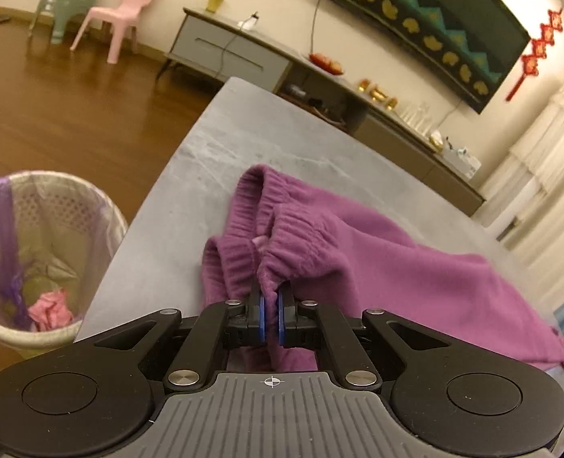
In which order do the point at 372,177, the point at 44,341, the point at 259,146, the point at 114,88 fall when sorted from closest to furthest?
the point at 44,341
the point at 259,146
the point at 372,177
the point at 114,88

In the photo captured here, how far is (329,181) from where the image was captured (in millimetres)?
392

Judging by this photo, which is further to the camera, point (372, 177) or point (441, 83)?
point (441, 83)

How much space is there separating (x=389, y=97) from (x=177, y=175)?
6.504ft

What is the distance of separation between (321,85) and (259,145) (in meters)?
1.583

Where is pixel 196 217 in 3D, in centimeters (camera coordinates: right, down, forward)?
(-6.4, -0.9, 22.2)

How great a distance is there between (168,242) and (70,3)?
2.067 meters

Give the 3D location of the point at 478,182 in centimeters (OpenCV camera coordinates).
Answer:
(169.0, -38.9, 217.4)

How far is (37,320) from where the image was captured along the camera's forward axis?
0.379m

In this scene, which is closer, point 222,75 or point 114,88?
point 114,88

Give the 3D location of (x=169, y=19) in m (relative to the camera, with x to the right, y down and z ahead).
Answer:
(-0.714, -1.339, 1.489)

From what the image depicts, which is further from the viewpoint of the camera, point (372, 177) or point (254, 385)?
point (372, 177)

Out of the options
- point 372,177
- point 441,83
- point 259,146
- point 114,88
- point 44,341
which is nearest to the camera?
point 44,341

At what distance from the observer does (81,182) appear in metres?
0.381

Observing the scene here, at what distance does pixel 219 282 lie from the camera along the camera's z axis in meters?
0.156

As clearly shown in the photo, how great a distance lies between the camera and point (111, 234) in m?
0.369

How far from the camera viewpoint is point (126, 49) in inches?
60.90

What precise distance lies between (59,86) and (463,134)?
261.1cm

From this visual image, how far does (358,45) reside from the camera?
161.4cm

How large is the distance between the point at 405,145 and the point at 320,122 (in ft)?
4.244

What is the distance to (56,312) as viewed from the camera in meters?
0.406

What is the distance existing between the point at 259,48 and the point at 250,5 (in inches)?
17.89

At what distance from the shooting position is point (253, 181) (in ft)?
0.724
